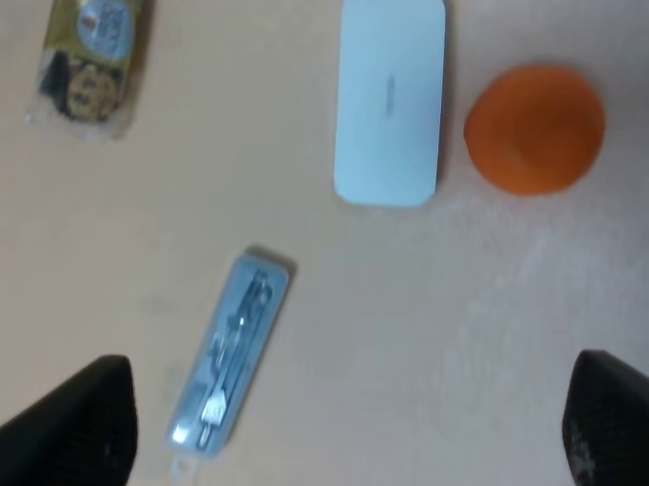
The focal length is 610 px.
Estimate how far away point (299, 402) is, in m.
0.349
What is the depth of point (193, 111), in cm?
36.5
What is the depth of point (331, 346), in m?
0.351
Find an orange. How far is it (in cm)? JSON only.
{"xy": [534, 126], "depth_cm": 31.8}
